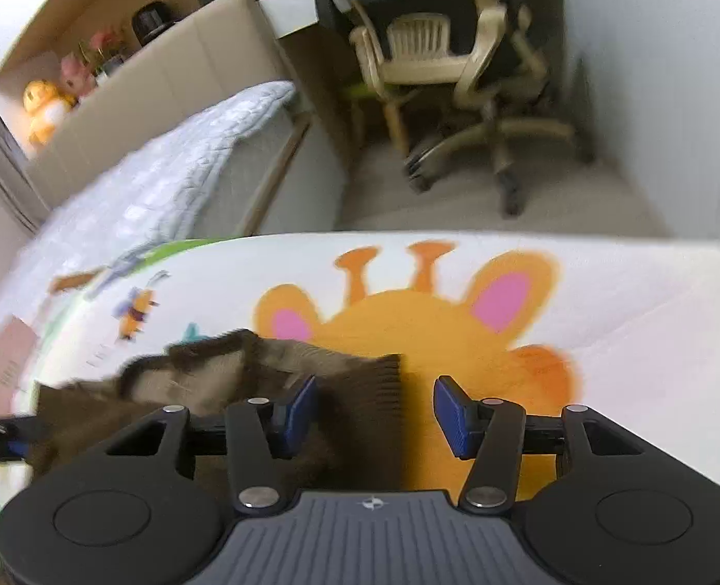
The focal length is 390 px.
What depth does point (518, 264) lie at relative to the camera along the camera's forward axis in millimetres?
194

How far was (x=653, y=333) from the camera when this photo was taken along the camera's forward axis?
141 mm

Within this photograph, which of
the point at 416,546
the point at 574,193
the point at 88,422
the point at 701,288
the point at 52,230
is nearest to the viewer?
the point at 416,546

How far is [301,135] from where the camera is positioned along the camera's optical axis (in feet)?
3.652

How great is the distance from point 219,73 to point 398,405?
48.98 inches

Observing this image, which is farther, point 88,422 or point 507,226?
point 507,226

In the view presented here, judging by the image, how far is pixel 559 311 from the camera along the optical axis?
0.167m

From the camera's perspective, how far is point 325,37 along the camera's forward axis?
114.4cm

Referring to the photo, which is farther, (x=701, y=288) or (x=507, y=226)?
(x=507, y=226)

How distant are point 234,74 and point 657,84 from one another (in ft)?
3.817

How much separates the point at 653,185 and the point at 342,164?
1.047 m

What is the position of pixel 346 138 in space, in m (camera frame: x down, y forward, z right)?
(-0.620, 1.479, -0.058)

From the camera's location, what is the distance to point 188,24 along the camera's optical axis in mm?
921

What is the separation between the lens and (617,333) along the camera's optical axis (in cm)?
14.9

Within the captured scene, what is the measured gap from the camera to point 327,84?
51.06 inches

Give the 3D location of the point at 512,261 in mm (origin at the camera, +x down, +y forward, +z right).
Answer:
(-17, 197, 82)

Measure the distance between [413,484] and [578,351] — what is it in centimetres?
9.2

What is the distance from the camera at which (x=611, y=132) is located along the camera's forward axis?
0.915 meters

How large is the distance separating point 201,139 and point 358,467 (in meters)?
0.843

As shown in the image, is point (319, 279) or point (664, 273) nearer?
point (664, 273)

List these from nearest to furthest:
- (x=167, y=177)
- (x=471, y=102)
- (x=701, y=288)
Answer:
(x=701, y=288) → (x=167, y=177) → (x=471, y=102)

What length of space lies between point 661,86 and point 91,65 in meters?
2.019

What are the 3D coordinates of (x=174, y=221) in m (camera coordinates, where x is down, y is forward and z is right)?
(-0.113, 0.563, -0.296)
